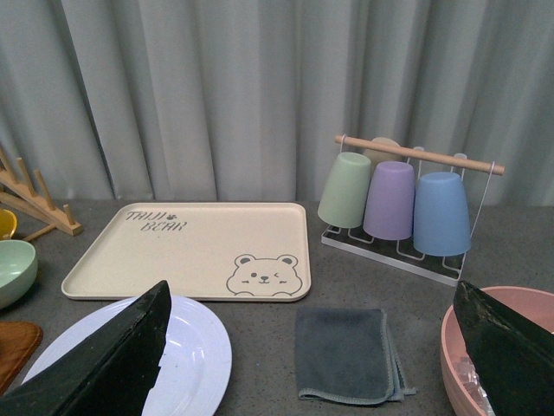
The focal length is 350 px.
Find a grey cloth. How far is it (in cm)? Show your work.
Position in the image: (345, 355)
Edges: (294, 356), (397, 356)
Size in pixels = 397 - 294 = 103 px
Real size: about 12.3 cm
Depth = focal length * real size / size in pixels = 350 * 12.3 / 103 = 41.8 cm
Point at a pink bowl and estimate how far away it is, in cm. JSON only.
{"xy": [530, 305], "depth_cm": 38.1}
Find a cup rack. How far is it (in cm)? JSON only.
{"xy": [420, 153], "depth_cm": 52.7}
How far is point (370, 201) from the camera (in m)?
0.537
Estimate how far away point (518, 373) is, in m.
0.078
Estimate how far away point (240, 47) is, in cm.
59.6
